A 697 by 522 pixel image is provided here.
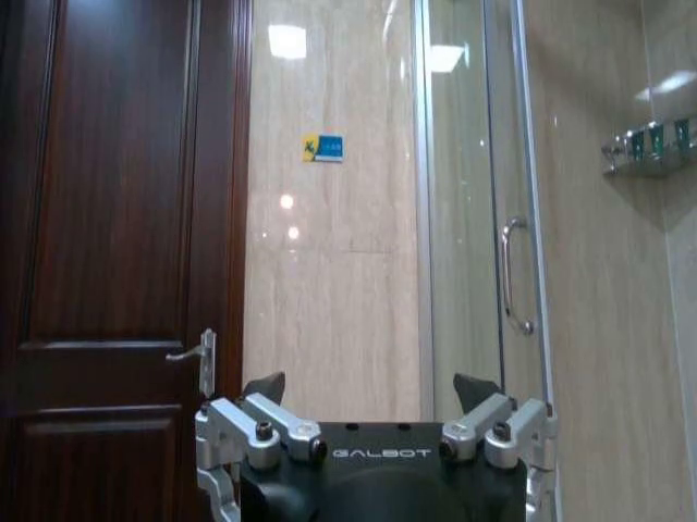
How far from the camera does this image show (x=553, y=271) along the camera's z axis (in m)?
1.07

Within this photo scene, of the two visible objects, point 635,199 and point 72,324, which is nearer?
point 72,324

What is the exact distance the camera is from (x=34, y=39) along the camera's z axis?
106.8cm

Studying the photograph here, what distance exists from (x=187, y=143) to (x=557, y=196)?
3.821ft

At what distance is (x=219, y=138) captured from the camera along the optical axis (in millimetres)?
1105

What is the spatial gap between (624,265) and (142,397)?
1.49m

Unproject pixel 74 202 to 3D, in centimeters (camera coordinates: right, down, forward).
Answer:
(-82.3, -14.4, 103.0)

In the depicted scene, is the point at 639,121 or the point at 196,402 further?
the point at 639,121

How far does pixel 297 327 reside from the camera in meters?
0.98

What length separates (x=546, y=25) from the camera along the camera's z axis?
4.007 feet

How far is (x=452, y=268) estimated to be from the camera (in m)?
1.01

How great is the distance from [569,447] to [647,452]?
0.27m

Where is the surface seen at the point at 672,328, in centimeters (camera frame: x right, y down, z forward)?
(100.1, 14.4, 113.9)

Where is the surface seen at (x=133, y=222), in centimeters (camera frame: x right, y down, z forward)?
(-65.8, -10.2, 104.5)

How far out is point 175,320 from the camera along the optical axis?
1028mm

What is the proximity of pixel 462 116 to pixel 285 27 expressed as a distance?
1.879ft

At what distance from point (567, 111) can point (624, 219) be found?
32.1 centimetres

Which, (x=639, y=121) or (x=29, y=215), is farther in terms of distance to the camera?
(x=639, y=121)

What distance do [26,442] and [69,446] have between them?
0.342 ft

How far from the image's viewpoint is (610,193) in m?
1.17

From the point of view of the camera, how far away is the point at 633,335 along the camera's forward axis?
1.12m
